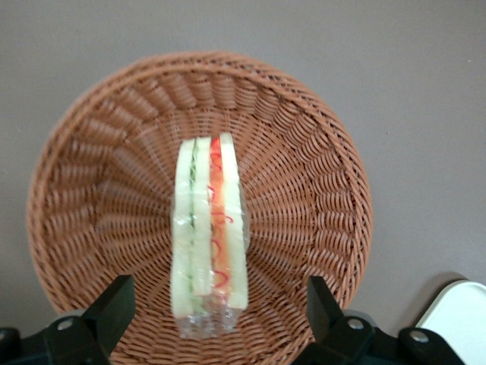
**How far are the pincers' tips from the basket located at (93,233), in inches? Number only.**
7

